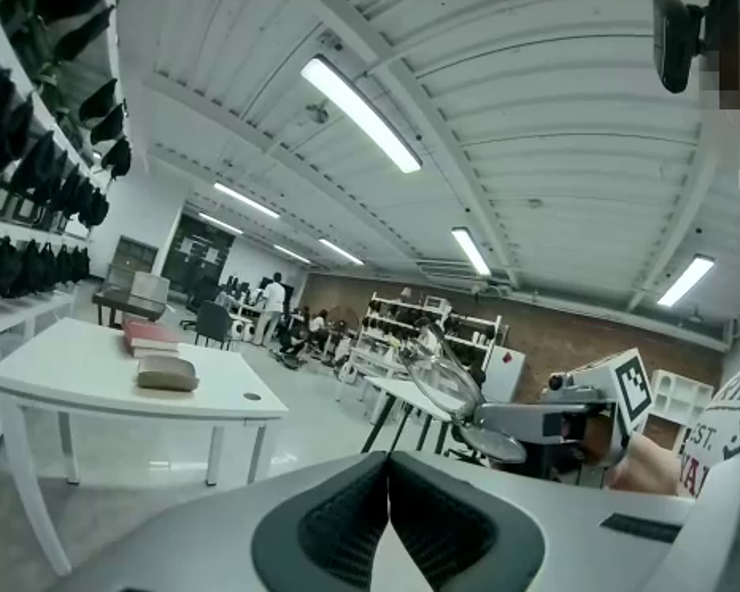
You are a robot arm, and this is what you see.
What's the length of the vector from the point at (221, 365) to the case at (167, 378) in metres?

around 0.37m

Which is nearer to the camera, would you say: the case at (167, 378) or the point at (367, 307)?

the case at (167, 378)

camera to the point at (275, 200) distance pls
(in metres)

around 4.51m

